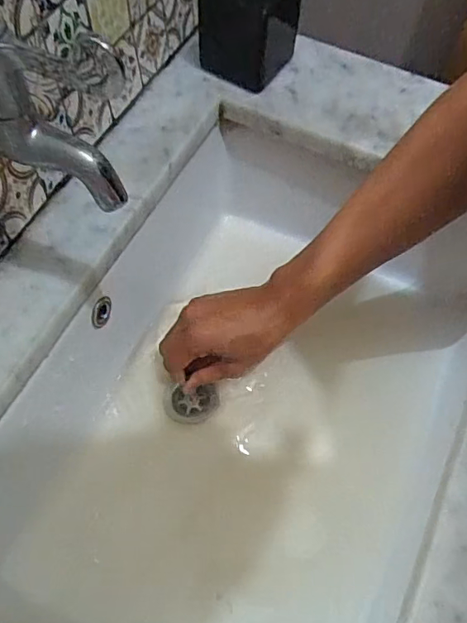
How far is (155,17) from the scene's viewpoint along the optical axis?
0.46 m

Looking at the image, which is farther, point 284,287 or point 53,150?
point 284,287

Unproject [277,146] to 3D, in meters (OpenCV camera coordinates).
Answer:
(0.043, -0.150, 0.495)

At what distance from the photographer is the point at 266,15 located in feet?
1.45

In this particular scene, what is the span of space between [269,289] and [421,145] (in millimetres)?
162

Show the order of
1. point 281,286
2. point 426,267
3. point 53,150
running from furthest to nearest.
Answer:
1. point 426,267
2. point 281,286
3. point 53,150

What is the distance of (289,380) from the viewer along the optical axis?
1.562 ft

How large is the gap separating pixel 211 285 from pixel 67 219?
0.22 metres

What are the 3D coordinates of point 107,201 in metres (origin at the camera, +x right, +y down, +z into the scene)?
(-0.069, -0.057, 0.280)

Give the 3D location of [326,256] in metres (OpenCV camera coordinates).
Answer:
(0.078, -0.042, 0.417)

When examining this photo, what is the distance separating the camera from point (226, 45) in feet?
1.61

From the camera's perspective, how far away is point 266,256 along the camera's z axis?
1.886 feet

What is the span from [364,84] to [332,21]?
0.20 m

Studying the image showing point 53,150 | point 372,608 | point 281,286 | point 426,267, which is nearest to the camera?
point 53,150

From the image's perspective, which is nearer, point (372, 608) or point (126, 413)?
point (372, 608)

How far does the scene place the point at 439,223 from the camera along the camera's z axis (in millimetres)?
399

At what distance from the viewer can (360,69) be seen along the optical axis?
20.21 inches

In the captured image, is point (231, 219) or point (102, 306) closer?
point (102, 306)

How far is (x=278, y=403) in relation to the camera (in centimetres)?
46.6

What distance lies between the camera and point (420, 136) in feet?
1.25

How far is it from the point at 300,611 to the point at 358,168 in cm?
39.5

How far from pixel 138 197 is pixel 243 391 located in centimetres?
20.0

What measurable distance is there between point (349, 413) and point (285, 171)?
249 millimetres
